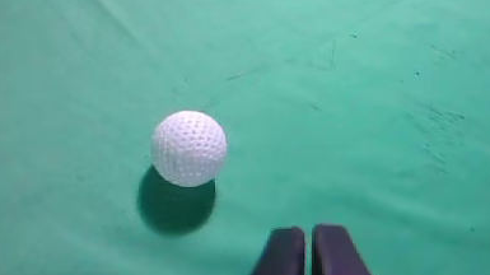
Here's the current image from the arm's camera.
(1) How wide is the ball located at (190,144) from the gripper's point of view (cm)? No need to be exact. Say it as you would aloud.
Solution: four centimetres
